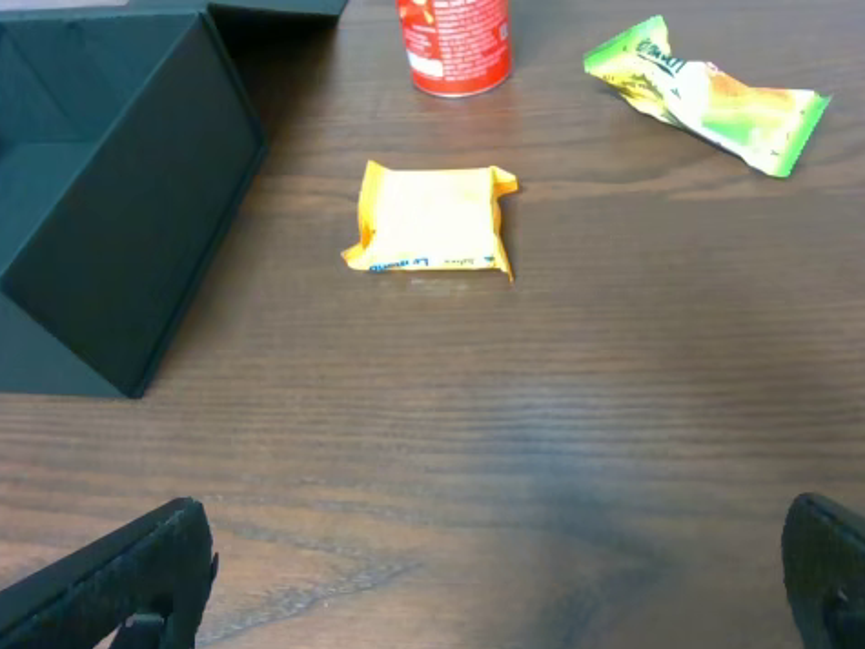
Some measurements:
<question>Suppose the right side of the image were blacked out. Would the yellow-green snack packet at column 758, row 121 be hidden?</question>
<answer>Yes</answer>
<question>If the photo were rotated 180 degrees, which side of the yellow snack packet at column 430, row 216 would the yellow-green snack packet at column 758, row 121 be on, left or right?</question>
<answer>Left</answer>
